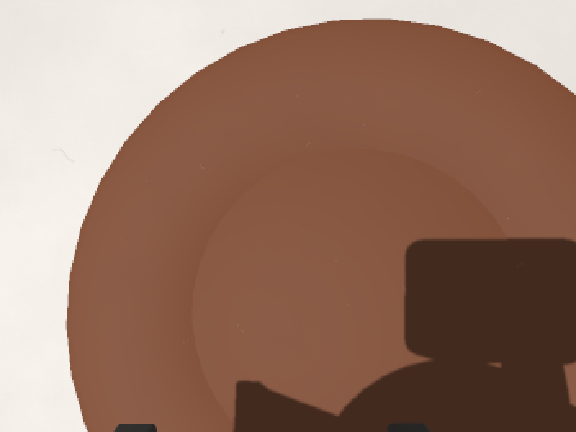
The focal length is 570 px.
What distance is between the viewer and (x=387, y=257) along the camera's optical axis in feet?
0.74

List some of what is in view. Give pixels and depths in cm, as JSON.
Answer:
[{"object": "plate", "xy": [369, 303], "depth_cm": 22.4}]

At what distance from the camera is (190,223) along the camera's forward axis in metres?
0.23

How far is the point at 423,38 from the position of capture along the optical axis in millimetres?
229

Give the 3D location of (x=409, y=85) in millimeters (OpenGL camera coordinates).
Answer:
(47, 50, -230)

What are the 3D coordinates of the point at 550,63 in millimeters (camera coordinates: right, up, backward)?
(104, 60, -237)

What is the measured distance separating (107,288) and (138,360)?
1.24 inches

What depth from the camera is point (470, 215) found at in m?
0.23

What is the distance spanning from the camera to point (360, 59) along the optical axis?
23.2 centimetres

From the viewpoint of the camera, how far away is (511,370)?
0.702 ft

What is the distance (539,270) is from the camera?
217mm

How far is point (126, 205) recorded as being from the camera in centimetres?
23.2
